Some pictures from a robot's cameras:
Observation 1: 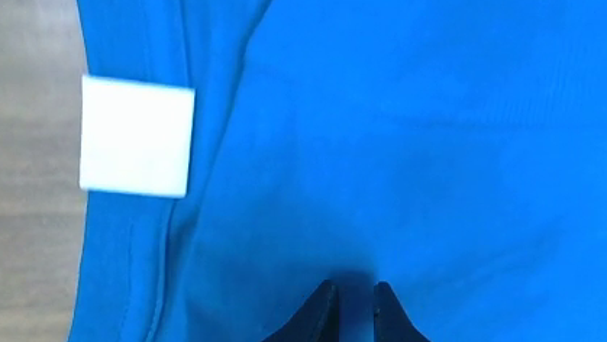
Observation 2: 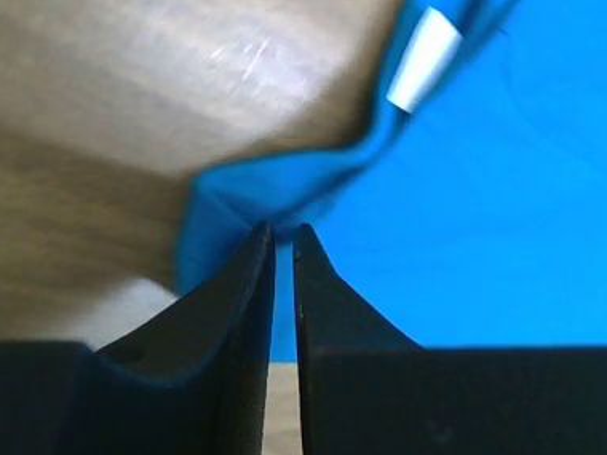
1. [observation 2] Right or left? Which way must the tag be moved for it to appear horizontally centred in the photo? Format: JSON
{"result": "left"}
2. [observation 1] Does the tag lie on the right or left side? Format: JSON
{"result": "left"}
